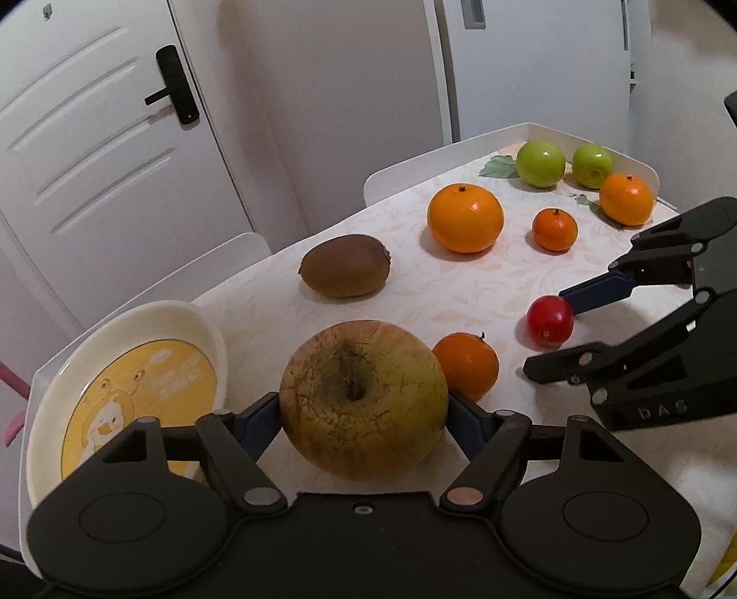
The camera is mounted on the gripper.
Which of the white dish at (138, 382) and the big apple at (364, 398) is at the front, depth-wise? The big apple.
Is the big apple at (364, 398)'s width bigger than 200 mm? Answer yes or no. No.
Where along the depth axis is the small mandarin at (467, 364), counting from the camera? 173 mm.
dist the small mandarin at (467, 364) to the big apple at (364, 398)? 72 mm.
